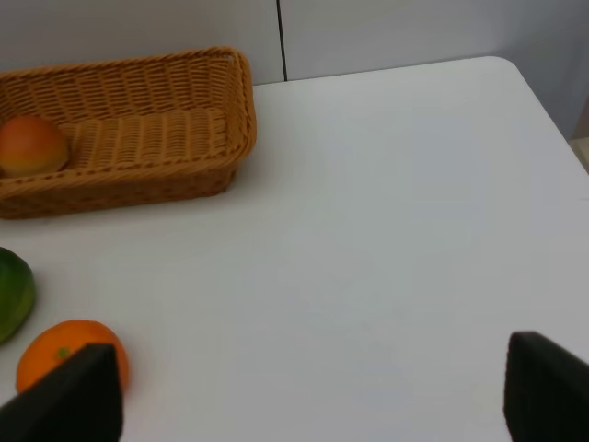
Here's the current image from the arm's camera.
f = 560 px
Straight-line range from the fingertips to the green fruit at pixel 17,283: 385 millimetres.
